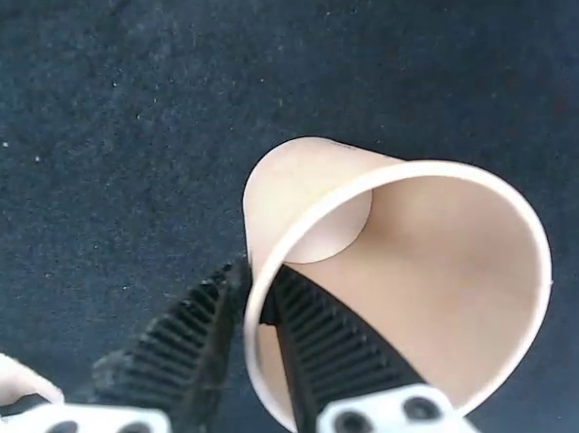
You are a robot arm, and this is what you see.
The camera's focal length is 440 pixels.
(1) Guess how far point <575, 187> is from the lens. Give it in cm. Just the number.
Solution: 19.5
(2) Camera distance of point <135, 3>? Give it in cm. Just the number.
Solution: 15.0
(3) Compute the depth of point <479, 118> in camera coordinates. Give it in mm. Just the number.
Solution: 178
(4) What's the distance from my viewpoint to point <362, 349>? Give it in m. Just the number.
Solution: 0.095
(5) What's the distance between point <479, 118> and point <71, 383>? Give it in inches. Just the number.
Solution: 8.7
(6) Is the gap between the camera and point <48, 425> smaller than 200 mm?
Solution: Yep
